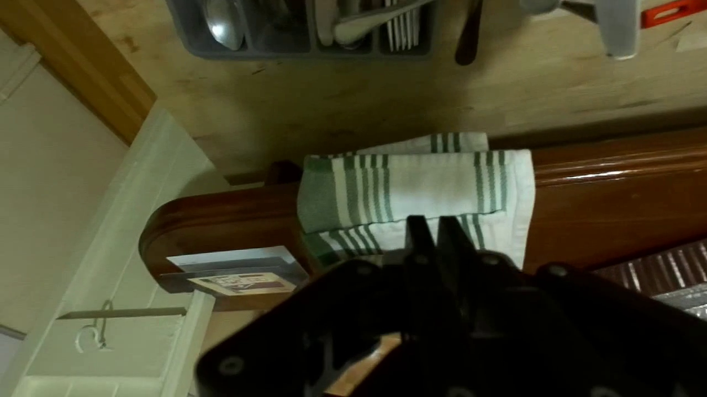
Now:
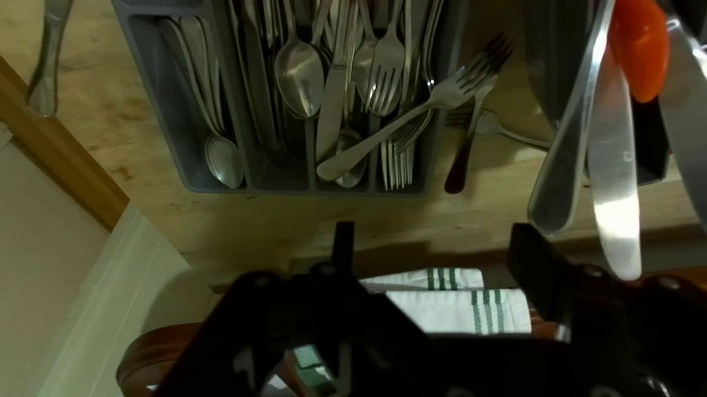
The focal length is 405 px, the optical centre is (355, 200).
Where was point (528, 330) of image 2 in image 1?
[531, 192]
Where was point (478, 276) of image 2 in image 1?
[483, 139]
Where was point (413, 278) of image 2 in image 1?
[416, 144]
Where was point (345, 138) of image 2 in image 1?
out of view
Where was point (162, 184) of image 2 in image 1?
[168, 56]
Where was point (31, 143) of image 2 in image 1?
[58, 64]
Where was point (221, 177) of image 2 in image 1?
[221, 39]
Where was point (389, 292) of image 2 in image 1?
[390, 156]
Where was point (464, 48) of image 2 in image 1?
out of view
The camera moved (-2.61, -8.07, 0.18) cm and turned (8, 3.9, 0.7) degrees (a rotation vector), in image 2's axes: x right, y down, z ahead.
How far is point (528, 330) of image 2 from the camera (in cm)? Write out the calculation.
Match in image 1: (531, 192)
Lens distortion: small
With the camera's turn undone = (531, 192) rotated by (-8, -3.9, -0.7) degrees = (500, 246)
Parallax in y = 246 − 330 = -84 px
Pixels from centre = 246 − 200 = 46 px
Depth = (focal length × move down − pixels from centre × move ahead) ÷ parallax = (405 × (-8.07) − 46 × 0.18) ÷ (-84) = (-3268.35 − 8.28) ÷ (-84) = -3276.63 ÷ (-84) = 39.0 cm
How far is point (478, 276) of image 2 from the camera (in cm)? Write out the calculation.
Match in image 1: (483, 139)
Lens distortion: small
With the camera's turn undone = (483, 139) rotated by (-8, -3.9, -0.7) degrees = (452, 195)
Parallax in y = 195 − 276 = -81 px
Pixels from centre = 195 − 200 = -5 px
Depth = (focal length × move down − pixels from centre × move ahead) ÷ parallax = (405 × (-8.07) − (-5) × 0.18) ÷ (-81) = (-3268.35 − (-0.9)) ÷ (-81) = -3267.45 ÷ (-81) = 40.3 cm
